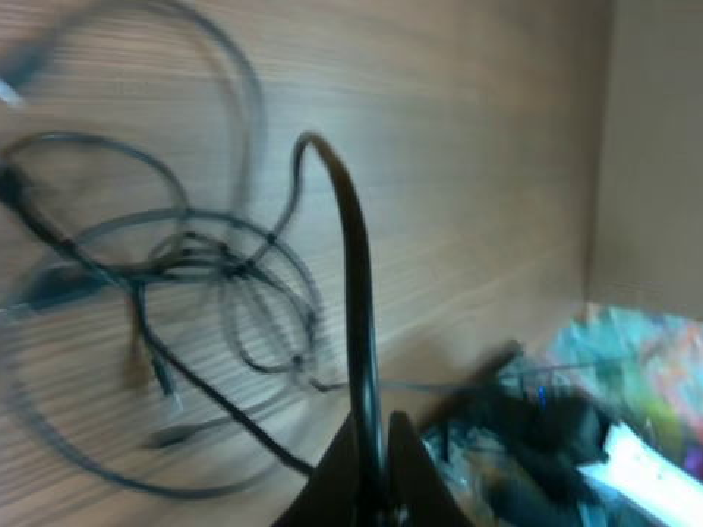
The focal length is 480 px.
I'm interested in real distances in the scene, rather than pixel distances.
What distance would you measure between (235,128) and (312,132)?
0.220ft

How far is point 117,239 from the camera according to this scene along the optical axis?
264 millimetres

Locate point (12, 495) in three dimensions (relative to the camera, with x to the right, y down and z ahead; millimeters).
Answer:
(-167, 115, 245)

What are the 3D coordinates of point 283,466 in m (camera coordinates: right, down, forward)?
(-0.054, 0.162, 0.383)

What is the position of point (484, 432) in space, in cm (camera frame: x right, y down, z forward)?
(16.0, 20.4, 56.2)

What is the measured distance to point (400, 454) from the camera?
2.80 inches

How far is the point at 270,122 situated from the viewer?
32.7 centimetres

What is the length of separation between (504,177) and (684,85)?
50.4 centimetres

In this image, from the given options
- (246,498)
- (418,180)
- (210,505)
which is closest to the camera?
(210,505)

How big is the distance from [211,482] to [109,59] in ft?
0.89

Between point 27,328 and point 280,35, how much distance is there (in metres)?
0.23

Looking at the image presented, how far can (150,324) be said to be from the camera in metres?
0.28

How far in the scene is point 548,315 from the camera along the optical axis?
0.82 metres

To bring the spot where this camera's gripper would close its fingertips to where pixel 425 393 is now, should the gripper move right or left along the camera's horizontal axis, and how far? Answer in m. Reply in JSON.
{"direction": "right", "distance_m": 0.079}

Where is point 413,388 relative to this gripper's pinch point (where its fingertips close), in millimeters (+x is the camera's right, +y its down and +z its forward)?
(63, 103, 420)

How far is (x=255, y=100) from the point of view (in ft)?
1.04

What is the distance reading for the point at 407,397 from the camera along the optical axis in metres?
0.51

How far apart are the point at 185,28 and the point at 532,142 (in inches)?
20.69

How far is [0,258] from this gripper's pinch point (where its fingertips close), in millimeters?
215

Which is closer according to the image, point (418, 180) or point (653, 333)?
point (418, 180)

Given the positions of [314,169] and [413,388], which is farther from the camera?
[413,388]

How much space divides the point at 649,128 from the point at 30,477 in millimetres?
1025

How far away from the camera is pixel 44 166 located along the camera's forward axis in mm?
235

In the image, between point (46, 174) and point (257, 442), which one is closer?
point (46, 174)

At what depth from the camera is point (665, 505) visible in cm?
48.3

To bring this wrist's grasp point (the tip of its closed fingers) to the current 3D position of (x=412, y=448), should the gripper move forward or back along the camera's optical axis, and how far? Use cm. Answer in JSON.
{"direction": "back", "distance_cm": 2.1}

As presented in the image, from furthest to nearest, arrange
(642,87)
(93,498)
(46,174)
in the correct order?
1. (642,87)
2. (93,498)
3. (46,174)
